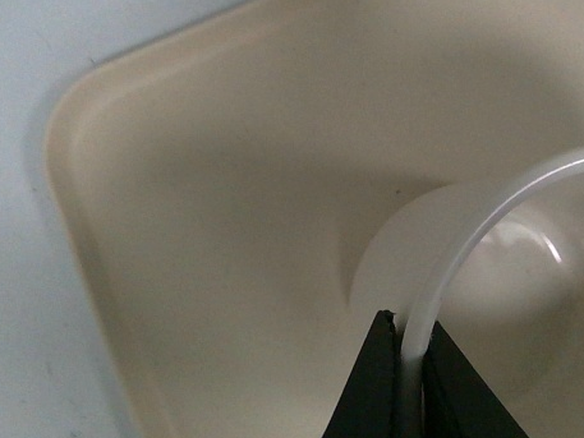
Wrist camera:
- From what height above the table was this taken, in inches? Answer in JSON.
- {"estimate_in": 7.3}
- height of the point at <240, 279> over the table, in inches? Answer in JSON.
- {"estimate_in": 0.0}
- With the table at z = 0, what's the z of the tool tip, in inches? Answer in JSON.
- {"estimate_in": 3.2}
